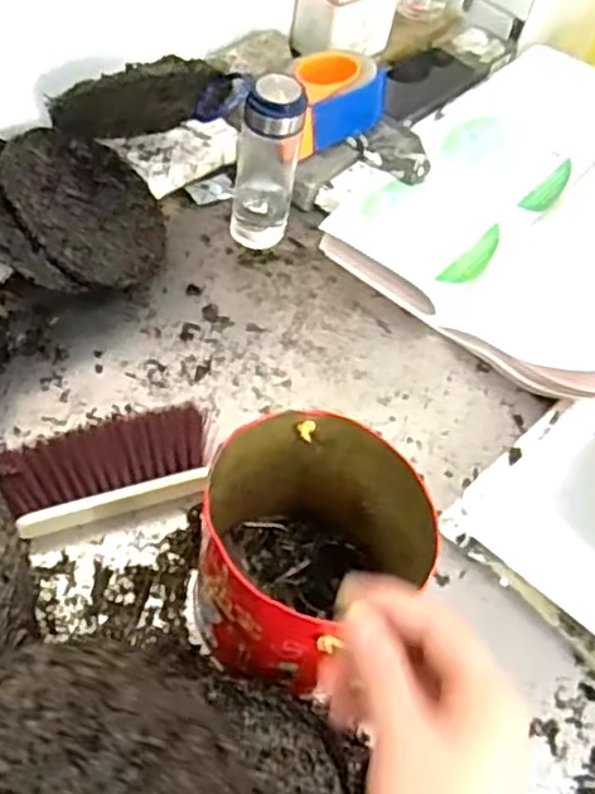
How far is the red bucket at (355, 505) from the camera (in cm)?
63.4
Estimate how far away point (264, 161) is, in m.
0.85
